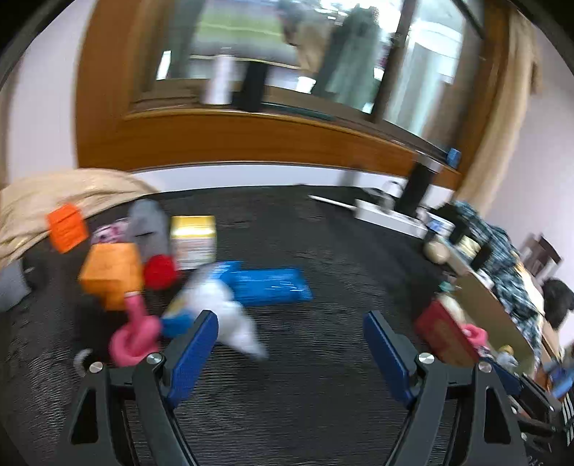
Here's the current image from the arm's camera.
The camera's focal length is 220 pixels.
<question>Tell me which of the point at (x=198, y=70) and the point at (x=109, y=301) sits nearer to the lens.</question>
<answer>The point at (x=109, y=301).</answer>
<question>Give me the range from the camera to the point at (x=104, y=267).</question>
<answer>About 167 mm.</answer>
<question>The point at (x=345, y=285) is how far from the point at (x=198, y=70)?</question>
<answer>About 552 mm.</answer>
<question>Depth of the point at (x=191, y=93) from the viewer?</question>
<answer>About 382 mm.</answer>
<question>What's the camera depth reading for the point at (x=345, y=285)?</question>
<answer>About 298 mm.</answer>
